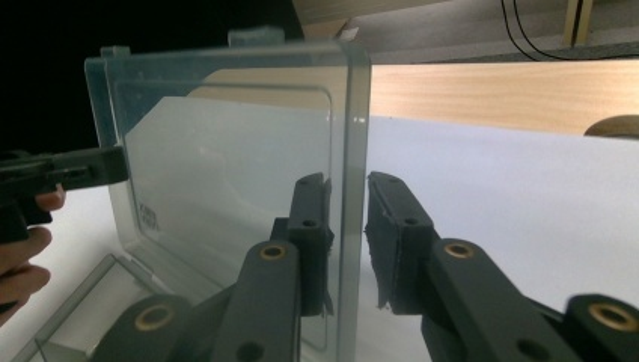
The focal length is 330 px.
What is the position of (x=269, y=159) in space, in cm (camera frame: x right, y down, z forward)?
(-2.4, -1.0, 15.8)

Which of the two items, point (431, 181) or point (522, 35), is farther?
point (522, 35)

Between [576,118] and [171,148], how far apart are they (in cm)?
27.8

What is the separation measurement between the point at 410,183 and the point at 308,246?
0.164 meters

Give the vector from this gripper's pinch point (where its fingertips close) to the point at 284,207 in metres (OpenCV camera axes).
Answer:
(-0.026, 0.006, 0.047)

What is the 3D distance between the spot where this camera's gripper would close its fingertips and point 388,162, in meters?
0.139

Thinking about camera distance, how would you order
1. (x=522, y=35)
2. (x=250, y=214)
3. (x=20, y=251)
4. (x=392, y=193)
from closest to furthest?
(x=392, y=193), (x=250, y=214), (x=20, y=251), (x=522, y=35)

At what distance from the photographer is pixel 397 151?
24.7 cm

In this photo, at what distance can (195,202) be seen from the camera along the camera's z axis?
20.0 cm

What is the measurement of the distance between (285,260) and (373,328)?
0.128 m

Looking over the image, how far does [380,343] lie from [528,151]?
0.148 m

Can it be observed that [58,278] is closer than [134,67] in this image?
No

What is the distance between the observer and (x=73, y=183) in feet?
0.711

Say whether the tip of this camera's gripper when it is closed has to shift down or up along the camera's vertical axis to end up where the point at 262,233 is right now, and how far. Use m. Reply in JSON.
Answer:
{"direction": "down", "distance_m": 0.021}

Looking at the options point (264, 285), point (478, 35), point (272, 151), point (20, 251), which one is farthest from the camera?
point (478, 35)

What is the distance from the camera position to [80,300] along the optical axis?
22.3 centimetres

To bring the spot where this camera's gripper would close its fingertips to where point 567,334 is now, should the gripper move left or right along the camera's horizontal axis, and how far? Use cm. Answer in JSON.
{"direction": "right", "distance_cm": 3.3}

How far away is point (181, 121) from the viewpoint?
0.188 metres

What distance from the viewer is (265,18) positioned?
3.599ft

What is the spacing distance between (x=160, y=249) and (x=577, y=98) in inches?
12.84

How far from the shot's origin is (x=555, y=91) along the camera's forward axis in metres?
0.255

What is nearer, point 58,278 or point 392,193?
point 392,193

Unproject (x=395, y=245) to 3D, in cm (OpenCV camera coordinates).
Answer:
(1.7, 1.4, 7.3)

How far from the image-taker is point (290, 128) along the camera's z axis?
0.140 metres

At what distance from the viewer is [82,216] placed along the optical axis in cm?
36.9

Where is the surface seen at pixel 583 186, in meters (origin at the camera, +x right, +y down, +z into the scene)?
(0.145, 0.003, 0.178)

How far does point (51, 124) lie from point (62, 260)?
49.4cm
